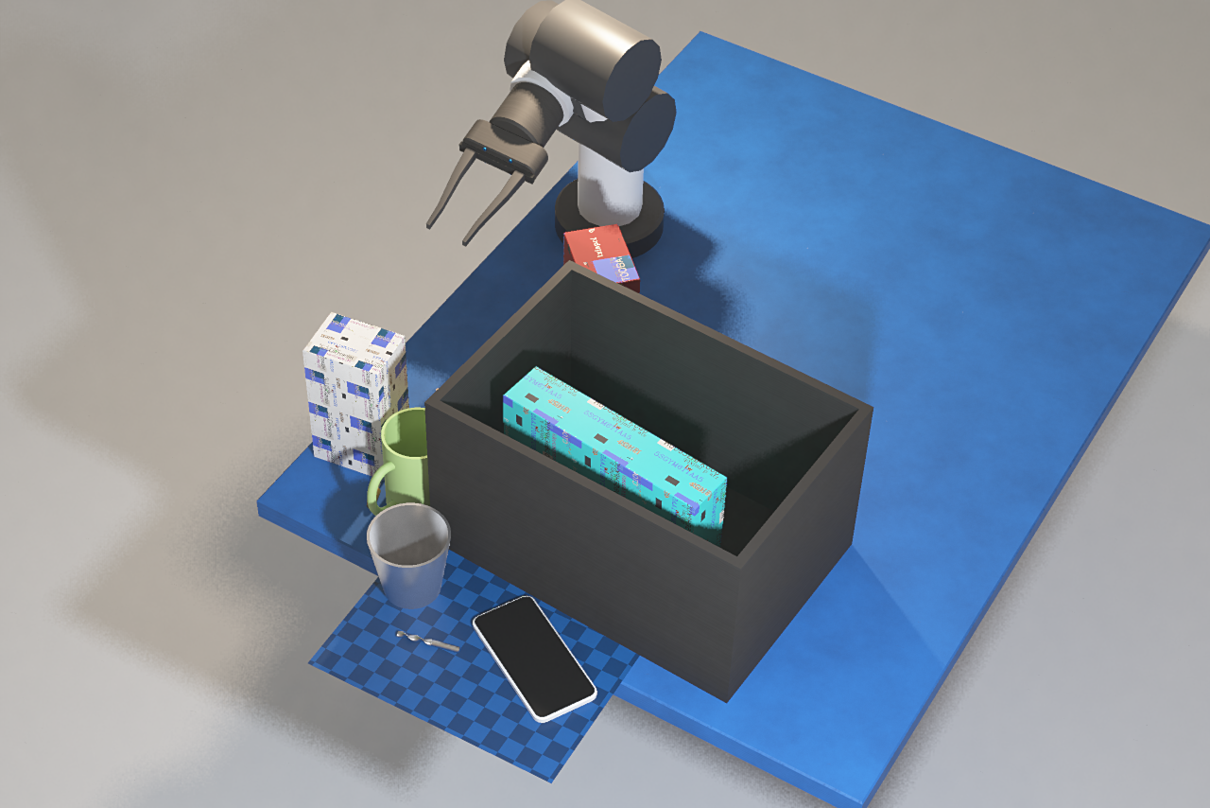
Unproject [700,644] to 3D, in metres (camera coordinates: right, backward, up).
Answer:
(0.097, -2.257, -0.244)

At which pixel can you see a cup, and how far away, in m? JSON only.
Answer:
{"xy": [409, 553], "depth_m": 2.399}

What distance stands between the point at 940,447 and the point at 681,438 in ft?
0.997

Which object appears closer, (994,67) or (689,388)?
(689,388)

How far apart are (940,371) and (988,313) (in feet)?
0.394

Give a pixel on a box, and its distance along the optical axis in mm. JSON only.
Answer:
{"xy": [354, 390], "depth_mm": 2403}

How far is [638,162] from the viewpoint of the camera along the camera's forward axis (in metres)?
2.650

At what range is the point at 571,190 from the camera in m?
2.783

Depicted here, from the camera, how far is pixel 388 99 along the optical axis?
3.955m

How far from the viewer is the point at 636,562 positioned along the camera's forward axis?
223.3cm

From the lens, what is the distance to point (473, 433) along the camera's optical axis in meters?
2.261

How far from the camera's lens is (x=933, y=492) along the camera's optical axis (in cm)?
250.1

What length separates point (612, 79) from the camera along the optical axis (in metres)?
2.508

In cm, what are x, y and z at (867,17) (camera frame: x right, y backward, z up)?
(48.8, -414.9, 71.9)

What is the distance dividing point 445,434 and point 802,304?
59.6cm

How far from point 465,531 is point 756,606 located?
34.3 centimetres

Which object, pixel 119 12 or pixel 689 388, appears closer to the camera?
pixel 689 388

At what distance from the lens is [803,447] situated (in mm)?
2375
